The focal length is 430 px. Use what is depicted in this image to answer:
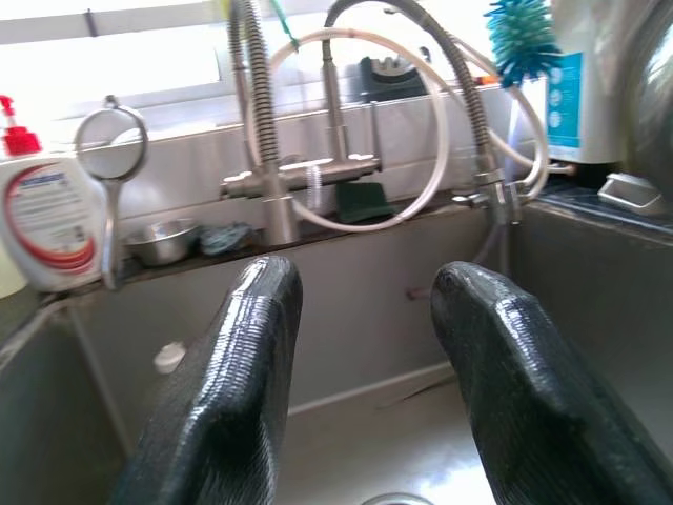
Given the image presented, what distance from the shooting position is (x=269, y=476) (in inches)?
2.68

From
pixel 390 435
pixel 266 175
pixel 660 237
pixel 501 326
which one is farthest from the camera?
pixel 390 435

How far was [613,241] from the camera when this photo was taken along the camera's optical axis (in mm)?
393

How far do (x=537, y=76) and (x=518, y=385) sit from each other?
419 millimetres

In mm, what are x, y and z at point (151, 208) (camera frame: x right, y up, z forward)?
(-217, 53, 494)

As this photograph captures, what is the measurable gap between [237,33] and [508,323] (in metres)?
0.438

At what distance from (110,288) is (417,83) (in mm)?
450

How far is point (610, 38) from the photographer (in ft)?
1.351

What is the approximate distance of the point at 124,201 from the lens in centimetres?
48.4

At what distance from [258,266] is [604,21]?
49.5 cm

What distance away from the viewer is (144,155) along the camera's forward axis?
454 mm

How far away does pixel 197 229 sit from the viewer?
0.472 m

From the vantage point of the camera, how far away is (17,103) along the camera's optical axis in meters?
0.411

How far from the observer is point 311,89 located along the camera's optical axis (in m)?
0.550

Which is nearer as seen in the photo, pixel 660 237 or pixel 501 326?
pixel 501 326

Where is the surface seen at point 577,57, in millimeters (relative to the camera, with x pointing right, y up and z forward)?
(265, 217, 460)

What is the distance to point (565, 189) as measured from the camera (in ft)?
1.635

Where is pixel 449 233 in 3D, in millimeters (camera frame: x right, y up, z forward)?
(142, 27, 537)

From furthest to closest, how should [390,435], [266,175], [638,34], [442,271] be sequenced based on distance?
[390,435] → [638,34] → [266,175] → [442,271]

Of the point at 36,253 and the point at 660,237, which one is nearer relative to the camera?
the point at 660,237

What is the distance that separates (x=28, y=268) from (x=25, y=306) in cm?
3.9

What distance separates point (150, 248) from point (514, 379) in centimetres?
44.9
